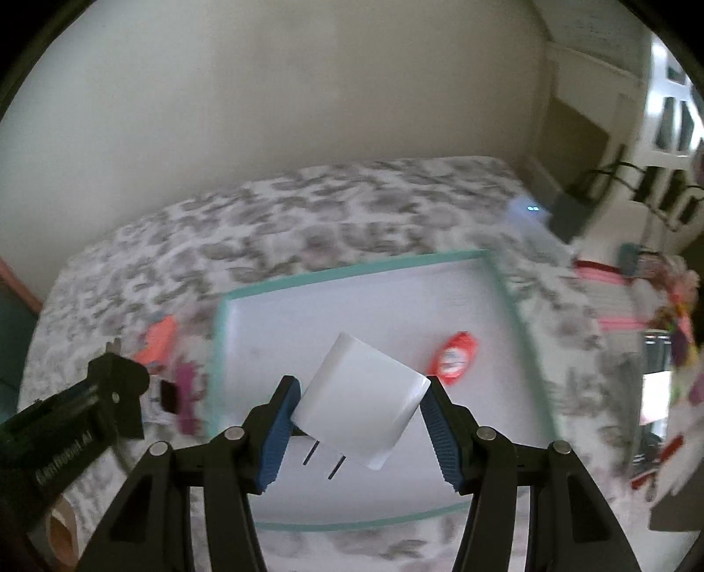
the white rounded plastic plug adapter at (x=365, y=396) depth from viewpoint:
9.9 cm
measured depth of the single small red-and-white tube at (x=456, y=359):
22.1 cm
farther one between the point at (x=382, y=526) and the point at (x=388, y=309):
the point at (x=388, y=309)
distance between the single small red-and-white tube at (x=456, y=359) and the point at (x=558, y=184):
43.7 cm
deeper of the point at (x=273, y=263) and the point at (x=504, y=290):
the point at (x=273, y=263)
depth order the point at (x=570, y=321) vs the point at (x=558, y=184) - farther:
the point at (x=558, y=184)
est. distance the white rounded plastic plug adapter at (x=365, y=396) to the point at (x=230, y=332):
22.8 cm
